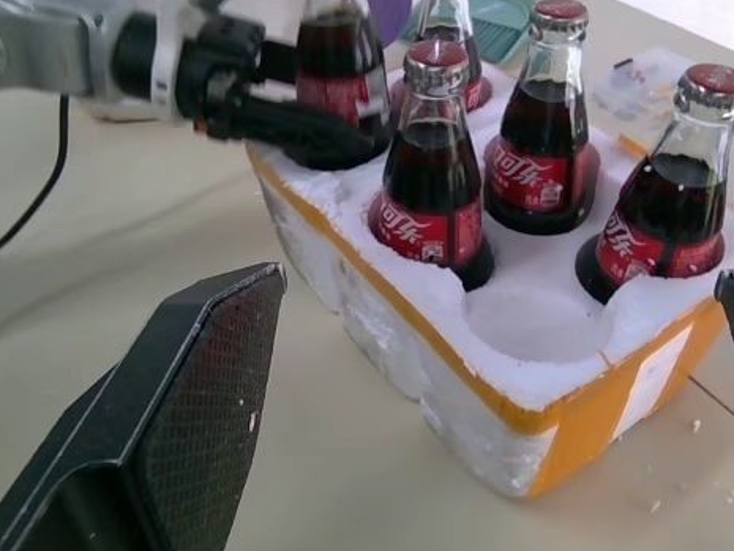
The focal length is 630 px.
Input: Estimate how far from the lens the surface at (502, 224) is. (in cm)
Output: Around 34.2 cm.
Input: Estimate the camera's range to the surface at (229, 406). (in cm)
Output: Depth: 8.0 cm.
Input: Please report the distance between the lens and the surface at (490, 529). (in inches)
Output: Close to 12.0 in.
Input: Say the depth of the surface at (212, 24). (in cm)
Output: Approximately 32.9 cm.
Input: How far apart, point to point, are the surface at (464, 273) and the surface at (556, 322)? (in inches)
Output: roughly 2.0 in
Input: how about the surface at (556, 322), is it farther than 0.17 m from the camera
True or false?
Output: true
